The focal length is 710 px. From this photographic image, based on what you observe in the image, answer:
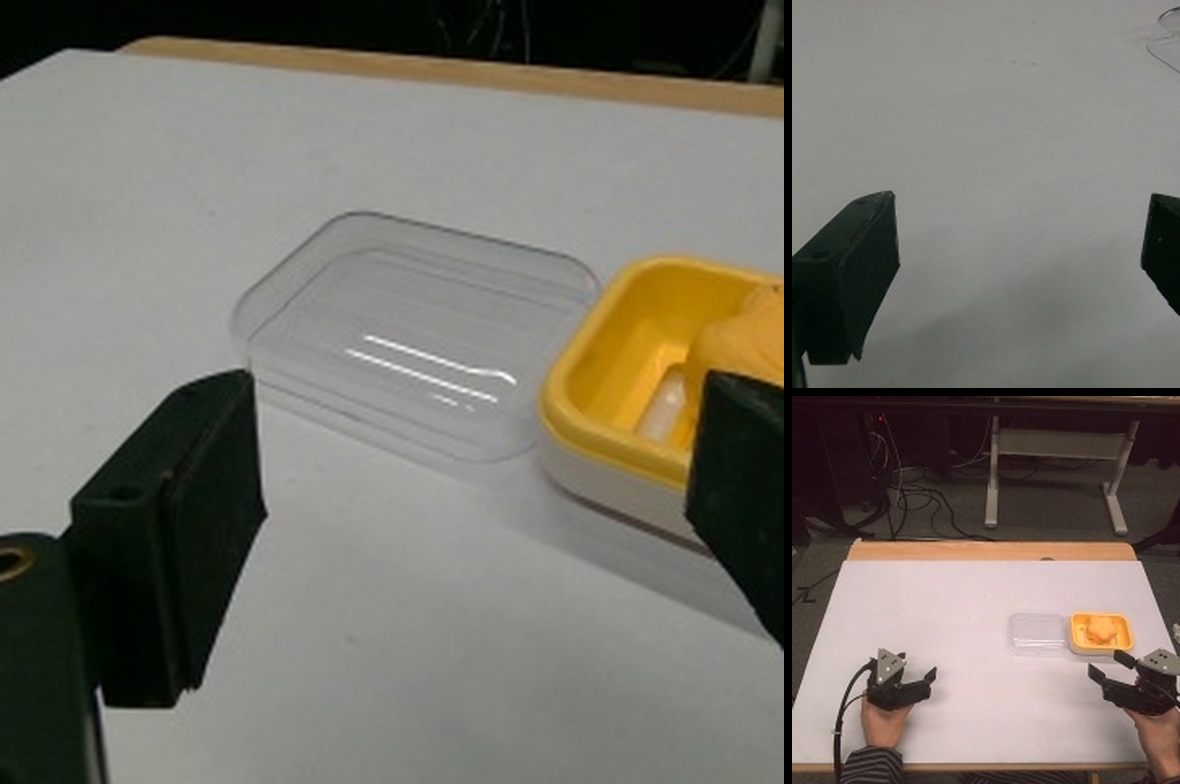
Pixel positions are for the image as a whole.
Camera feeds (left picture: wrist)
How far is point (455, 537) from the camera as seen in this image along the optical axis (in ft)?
0.711

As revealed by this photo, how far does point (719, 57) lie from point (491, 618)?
1.600m

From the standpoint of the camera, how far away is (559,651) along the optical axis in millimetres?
187

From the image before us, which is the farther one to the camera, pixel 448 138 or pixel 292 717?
pixel 448 138

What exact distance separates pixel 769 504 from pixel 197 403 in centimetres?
7.1

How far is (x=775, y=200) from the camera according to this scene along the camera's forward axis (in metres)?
0.319

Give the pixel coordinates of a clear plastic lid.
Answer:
(416, 335)

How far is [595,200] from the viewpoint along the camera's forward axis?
0.339 metres

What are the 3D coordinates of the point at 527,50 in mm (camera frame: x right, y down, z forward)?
(304, -764, 1574)

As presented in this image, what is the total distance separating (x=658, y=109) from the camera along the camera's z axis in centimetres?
39.7

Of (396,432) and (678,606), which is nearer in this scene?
(678,606)

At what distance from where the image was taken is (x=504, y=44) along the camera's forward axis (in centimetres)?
158.6

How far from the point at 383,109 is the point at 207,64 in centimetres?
18.5

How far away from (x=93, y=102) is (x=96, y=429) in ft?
1.133

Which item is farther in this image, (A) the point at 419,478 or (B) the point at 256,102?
(B) the point at 256,102

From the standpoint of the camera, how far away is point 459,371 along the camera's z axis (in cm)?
26.9

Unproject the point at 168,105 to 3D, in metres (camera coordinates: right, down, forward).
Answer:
(-0.155, -0.199, 0.496)

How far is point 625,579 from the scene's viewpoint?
19.9 cm
